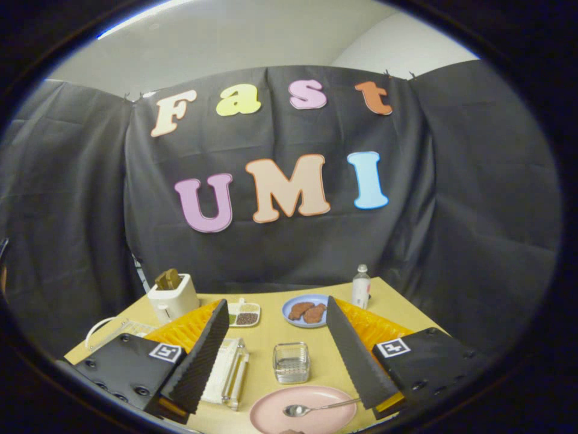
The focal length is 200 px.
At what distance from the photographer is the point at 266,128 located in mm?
885

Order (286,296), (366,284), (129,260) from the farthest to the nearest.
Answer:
1. (129,260)
2. (286,296)
3. (366,284)

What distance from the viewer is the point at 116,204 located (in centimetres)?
79.9

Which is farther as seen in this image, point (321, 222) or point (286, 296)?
point (321, 222)

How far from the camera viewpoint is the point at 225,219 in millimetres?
928

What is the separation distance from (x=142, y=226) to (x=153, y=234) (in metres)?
0.088

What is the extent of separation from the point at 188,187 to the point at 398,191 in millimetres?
1060

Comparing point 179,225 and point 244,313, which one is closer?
point 244,313

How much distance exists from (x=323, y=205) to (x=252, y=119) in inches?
24.31

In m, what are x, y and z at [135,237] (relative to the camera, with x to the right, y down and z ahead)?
(-0.888, 0.125, 0.889)

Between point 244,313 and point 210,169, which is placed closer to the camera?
point 244,313

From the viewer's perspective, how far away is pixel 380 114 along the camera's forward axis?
0.885 m

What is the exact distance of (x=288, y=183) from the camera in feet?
3.012

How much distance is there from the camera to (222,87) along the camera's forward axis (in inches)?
33.36

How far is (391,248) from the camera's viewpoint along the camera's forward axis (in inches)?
35.81

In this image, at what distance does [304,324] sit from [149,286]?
1010 millimetres

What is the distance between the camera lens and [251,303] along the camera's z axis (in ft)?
2.291

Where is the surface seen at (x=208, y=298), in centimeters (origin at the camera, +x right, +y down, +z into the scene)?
(-37.0, 42.6, 78.2)

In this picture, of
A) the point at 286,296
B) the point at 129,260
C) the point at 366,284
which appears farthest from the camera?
the point at 129,260

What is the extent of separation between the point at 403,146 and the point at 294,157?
614 mm

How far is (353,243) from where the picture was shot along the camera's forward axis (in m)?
0.916

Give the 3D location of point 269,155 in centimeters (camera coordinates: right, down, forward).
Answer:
(-9.1, -34.0, 90.1)

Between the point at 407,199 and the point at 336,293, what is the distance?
2.079ft
